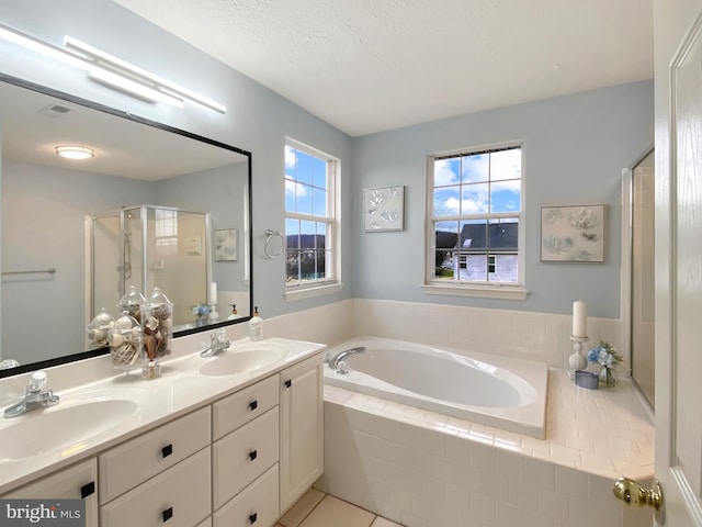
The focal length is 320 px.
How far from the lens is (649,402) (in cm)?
183

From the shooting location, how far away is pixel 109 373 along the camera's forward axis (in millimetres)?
1433

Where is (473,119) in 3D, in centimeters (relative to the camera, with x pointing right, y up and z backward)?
(104, 123, -274)

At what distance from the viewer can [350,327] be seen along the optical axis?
3305 millimetres

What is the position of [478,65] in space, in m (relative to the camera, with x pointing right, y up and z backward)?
(0.81, 1.25, -2.04)

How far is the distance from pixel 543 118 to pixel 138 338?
3.03 metres

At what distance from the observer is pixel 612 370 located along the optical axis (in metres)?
2.16

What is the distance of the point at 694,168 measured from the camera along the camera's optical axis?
19.1 inches

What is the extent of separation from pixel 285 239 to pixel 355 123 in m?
1.32

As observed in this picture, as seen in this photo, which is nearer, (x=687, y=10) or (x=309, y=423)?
(x=687, y=10)

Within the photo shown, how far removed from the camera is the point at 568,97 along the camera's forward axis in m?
2.41

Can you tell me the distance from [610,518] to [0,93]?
9.29 feet

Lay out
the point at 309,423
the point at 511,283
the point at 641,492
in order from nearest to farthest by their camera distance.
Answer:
the point at 641,492, the point at 309,423, the point at 511,283

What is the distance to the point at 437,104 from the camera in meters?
2.58

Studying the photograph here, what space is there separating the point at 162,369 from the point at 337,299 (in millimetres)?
1770

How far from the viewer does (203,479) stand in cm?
122

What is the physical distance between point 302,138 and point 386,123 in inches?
32.9

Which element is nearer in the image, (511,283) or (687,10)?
(687,10)

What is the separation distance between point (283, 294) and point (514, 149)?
88.2 inches

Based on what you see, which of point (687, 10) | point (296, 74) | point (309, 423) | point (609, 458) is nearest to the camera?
point (687, 10)

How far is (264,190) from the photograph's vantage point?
7.53 feet

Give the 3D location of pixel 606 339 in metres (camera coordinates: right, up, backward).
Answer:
(1.85, -0.55, -2.34)
